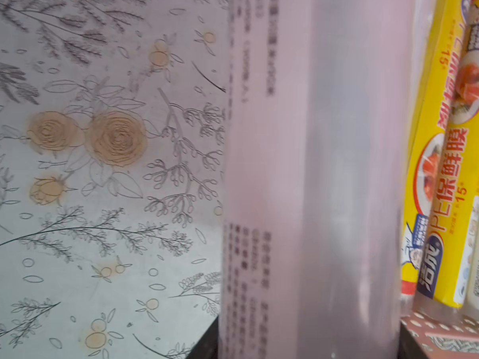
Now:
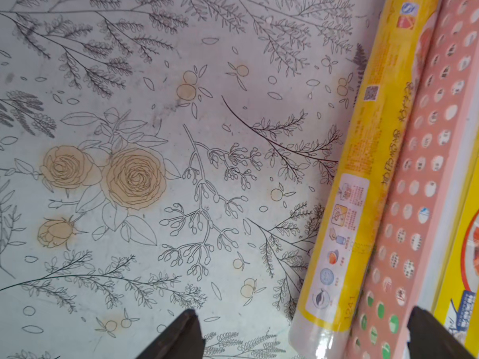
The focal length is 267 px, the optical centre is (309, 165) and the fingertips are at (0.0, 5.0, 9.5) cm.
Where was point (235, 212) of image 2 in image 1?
[212, 165]
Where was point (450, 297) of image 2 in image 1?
[406, 221]
